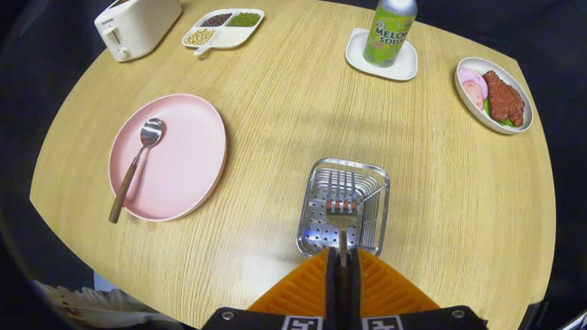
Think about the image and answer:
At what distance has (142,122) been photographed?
342 mm

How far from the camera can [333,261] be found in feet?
0.408

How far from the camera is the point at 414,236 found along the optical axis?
274 millimetres

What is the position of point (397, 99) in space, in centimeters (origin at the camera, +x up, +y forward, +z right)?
(12.3, 35.9, 16.4)

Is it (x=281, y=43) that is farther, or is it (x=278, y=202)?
(x=281, y=43)

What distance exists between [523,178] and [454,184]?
0.165 meters

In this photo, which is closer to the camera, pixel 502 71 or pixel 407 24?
pixel 407 24

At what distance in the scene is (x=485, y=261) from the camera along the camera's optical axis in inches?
9.73

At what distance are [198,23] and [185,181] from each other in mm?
411

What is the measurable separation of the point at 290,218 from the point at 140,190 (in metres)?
0.221

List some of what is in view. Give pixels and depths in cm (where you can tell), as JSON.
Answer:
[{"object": "pink plate", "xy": [187, 157], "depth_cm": 32.7}, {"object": "fork", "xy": [342, 218]}, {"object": "spoon", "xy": [137, 160], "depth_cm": 32.1}, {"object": "bottle", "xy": [391, 25], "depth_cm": 28.3}, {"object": "wire cutlery holder", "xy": [377, 202]}]

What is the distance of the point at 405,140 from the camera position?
0.330m

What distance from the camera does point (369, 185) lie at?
0.961 ft

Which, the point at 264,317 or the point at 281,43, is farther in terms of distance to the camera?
the point at 281,43

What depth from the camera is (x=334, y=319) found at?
2.89 inches

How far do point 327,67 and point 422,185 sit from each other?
27.1 cm

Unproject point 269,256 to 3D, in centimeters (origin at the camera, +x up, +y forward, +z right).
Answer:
(-12.4, 27.5, -3.2)

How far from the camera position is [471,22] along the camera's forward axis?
0.430m
